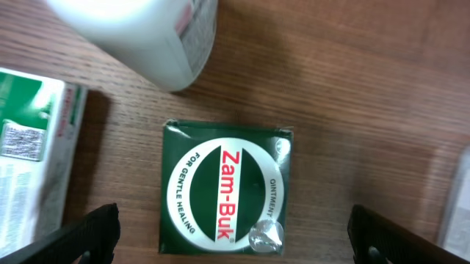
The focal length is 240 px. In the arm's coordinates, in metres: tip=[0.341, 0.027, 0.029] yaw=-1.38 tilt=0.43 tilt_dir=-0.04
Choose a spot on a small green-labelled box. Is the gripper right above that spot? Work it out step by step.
Small green-labelled box: at (225, 162)
Where the gripper would land: (230, 204)
Error right in the picture ≈ -0.002 m
Error up in the picture ≈ 0.019 m
Picture right, in the arm's axes = (cos(yaw), sin(yaw)) = (cos(-1.38), sin(-1.38)) = (0.190, -0.982)
Picture up, in the arm's axes = (-sin(yaw), cos(yaw)) = (0.982, 0.190)
Move = error right * picture right + error up * picture up = -0.002 * (0.190, -0.982) + 0.019 * (0.982, 0.190) = (0.018, 0.006) m
New position = tip + move = (0.341, 0.027) + (0.018, 0.006) = (0.359, 0.033) m
Distance to move = sqrt(0.018^2 + 0.006^2) = 0.019 m
Lined up (within 0.02 m)? 0.019 < 0.02, so yes
